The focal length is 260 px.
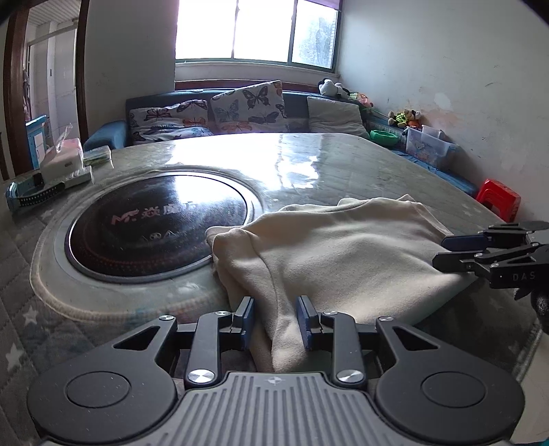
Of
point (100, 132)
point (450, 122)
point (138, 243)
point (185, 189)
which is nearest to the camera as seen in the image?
point (138, 243)

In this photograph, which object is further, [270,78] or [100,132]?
[270,78]

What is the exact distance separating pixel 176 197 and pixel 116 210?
0.082 meters

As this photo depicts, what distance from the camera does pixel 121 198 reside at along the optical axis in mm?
301

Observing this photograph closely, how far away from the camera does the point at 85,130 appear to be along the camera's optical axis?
58.52 inches

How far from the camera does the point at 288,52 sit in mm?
2445

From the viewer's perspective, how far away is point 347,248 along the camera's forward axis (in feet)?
0.638

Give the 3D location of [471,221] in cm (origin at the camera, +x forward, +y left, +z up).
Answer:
(34.0, -33.0, 3.4)

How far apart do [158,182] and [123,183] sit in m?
0.062

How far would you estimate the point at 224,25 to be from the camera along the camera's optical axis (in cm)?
198.1

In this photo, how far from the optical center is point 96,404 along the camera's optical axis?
0.129 ft

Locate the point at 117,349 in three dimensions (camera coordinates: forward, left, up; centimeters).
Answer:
(6.4, 5.0, -3.4)

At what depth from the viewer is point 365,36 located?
2.119m

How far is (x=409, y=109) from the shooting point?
201.7 cm

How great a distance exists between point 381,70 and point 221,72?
5.672 feet

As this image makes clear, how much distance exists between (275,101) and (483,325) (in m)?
2.093

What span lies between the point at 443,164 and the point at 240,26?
2511 millimetres

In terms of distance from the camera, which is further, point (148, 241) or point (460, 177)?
point (460, 177)

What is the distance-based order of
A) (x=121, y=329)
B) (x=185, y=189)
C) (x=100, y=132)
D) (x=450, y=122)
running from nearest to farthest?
(x=121, y=329)
(x=185, y=189)
(x=100, y=132)
(x=450, y=122)

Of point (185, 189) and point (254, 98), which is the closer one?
point (185, 189)

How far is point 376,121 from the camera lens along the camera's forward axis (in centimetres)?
224.8

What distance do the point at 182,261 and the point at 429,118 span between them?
8.199ft

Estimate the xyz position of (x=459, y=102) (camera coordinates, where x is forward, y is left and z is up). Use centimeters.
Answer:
(149.8, -155.1, 117.4)
